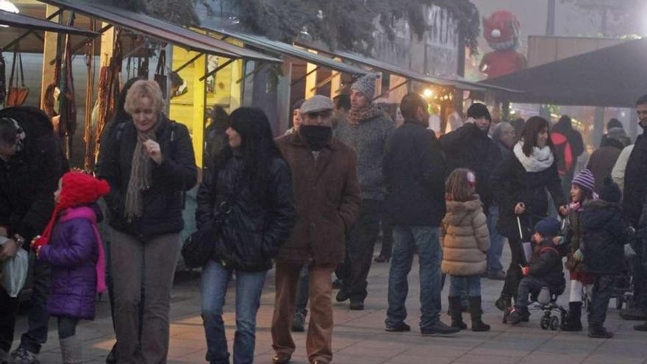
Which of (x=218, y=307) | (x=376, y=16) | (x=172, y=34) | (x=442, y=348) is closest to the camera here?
(x=218, y=307)

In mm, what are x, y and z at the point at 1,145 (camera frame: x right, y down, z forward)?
(-1912, -214, 8438)

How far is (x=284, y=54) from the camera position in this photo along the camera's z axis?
16734mm

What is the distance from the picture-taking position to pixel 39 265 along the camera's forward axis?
8625 mm

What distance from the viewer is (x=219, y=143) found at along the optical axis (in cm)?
927

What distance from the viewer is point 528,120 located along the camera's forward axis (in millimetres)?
12523

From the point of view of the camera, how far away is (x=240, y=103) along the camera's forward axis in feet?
62.5

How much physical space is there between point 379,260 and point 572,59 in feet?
24.3

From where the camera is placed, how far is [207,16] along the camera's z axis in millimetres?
18172

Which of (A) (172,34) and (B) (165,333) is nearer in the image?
(B) (165,333)

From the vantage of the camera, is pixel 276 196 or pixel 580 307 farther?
pixel 580 307

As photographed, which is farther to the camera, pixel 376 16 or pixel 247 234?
pixel 376 16

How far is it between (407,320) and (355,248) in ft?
2.91

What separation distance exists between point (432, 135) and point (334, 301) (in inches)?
99.2

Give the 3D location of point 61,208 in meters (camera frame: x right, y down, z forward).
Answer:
(-1.50, 0.15, 8.13)

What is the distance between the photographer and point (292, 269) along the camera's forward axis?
8.87 metres

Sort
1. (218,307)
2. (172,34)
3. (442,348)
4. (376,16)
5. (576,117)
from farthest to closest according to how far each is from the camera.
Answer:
1. (576,117)
2. (376,16)
3. (172,34)
4. (442,348)
5. (218,307)

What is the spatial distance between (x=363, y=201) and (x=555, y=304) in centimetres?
187

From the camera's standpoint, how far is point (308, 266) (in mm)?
8969

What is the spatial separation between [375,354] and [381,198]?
269 centimetres

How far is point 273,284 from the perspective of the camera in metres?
13.9

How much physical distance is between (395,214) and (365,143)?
1.64 meters

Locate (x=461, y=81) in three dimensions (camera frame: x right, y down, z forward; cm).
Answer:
(245, -178, 2528)
